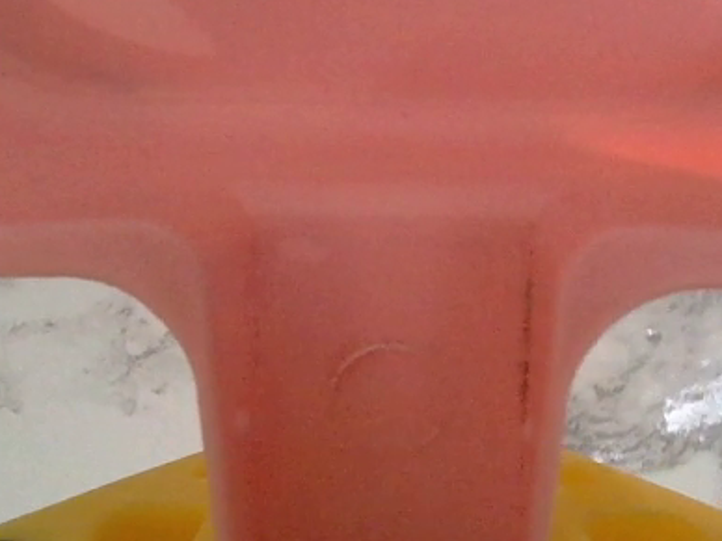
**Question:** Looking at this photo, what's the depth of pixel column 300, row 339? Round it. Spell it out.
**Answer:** six centimetres

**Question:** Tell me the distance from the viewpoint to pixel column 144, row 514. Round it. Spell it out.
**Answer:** seven centimetres

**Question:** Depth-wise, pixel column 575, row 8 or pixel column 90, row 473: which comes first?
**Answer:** pixel column 575, row 8

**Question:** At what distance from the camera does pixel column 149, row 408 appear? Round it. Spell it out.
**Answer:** twenty-five centimetres

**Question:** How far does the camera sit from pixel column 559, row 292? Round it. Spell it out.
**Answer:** five centimetres

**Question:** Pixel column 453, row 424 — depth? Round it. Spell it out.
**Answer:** six centimetres

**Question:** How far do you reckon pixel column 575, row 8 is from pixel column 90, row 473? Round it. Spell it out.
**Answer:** twenty-five centimetres

